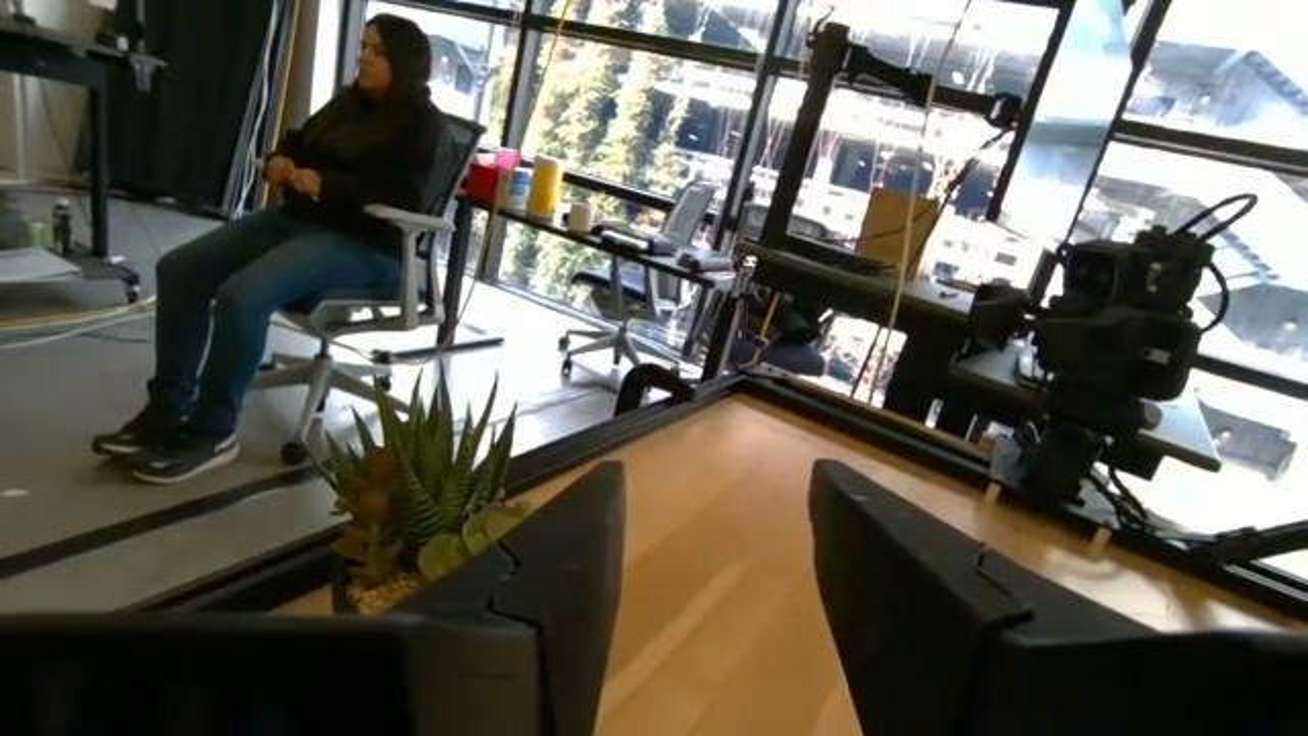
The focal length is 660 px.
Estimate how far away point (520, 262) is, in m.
3.885
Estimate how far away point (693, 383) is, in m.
0.761
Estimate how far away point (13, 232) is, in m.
2.754
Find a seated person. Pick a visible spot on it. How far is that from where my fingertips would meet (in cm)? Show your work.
Where the fingertips would meet: pixel (721, 489), depth: about 11.0 cm
Seated person: pixel (307, 225), depth: about 194.8 cm
Ahead = object depth - fingertip depth = 194.8 - 11.0 = 183.8 cm
Right of the fingertips: about -105.5 cm
Down from the fingertips: about -45.7 cm
Straight-line distance = sqrt(ahead^2 + right^2 + down^2) = sqrt(183.8^2 + (-105.5)^2 + (-45.7)^2) = 216.8 cm
